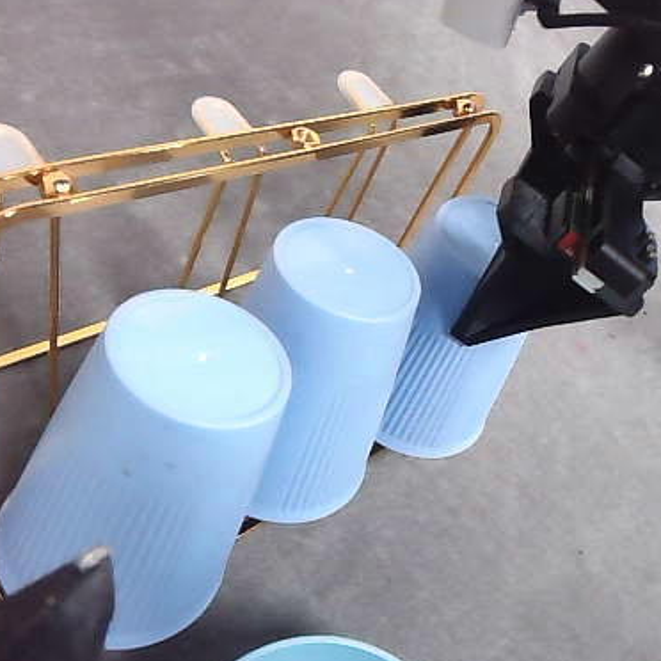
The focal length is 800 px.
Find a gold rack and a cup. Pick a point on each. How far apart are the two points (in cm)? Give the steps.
Gold rack: pixel (47, 192), depth ≈ 21.5 cm
Cup: pixel (146, 462), depth ≈ 22.0 cm
Gap in the image plane ≈ 7.6 cm
Depth gap = 22.0 - 21.5 = 0.5 cm
Distance = √(gap in the image plane² + depth gap²) = √(7.6² + 0.5²) = 7.6 cm
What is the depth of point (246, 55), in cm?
59.2
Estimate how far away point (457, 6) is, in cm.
29.3
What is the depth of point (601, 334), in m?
0.586
